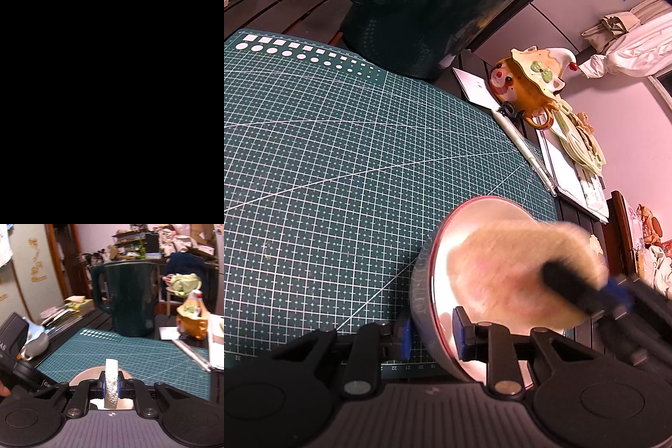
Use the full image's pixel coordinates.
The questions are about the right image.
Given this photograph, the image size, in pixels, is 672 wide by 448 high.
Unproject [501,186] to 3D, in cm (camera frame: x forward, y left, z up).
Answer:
(28.3, -6.0, 4.3)

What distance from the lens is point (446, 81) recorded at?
29.9 cm

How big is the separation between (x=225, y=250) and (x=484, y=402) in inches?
6.19

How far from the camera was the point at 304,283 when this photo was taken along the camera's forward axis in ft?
0.443

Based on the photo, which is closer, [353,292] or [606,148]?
[353,292]

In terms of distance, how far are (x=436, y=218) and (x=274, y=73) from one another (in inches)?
8.07

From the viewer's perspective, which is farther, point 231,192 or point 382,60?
point 382,60

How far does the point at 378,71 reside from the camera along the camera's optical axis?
0.232m

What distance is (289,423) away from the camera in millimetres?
35

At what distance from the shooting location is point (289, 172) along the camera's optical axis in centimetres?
15.0

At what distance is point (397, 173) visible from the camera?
0.205 meters

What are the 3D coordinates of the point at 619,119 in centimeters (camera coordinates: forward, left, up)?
(110.7, -96.7, 60.7)

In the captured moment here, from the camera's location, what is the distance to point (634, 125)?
103.4cm

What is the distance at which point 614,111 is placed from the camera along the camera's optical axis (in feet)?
3.711

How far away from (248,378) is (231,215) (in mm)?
118

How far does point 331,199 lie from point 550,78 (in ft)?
0.997

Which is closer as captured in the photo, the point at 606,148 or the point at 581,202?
the point at 581,202
